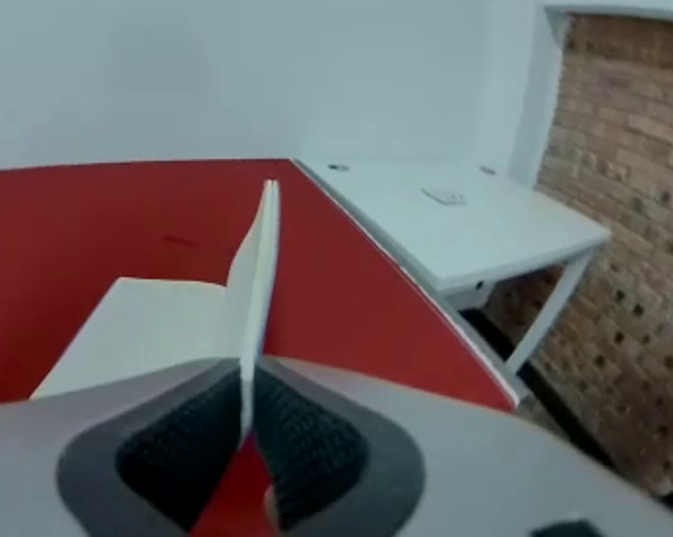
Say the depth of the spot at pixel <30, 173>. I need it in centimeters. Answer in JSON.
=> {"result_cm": 46.4}
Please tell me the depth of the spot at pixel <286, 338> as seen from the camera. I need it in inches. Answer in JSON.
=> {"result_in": 11.8}
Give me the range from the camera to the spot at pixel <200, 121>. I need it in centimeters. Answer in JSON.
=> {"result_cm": 65.8}
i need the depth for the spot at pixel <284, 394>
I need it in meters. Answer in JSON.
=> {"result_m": 0.093}
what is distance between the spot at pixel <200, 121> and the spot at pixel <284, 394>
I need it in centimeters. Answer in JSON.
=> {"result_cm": 78.9}
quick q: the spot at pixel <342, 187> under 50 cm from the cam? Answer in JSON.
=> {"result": false}
